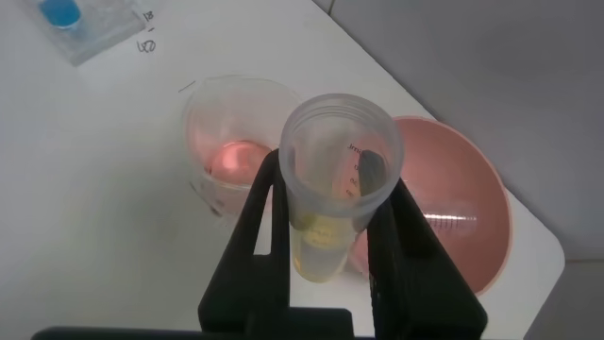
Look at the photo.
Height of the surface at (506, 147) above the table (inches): 1.6
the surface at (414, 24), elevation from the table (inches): 2.8
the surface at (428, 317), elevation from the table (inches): 8.7
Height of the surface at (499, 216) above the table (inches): 2.7
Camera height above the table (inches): 11.2
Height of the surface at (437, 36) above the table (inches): 3.1
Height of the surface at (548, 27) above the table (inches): 5.6
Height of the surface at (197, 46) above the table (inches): 0.0
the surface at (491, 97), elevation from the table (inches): 2.8
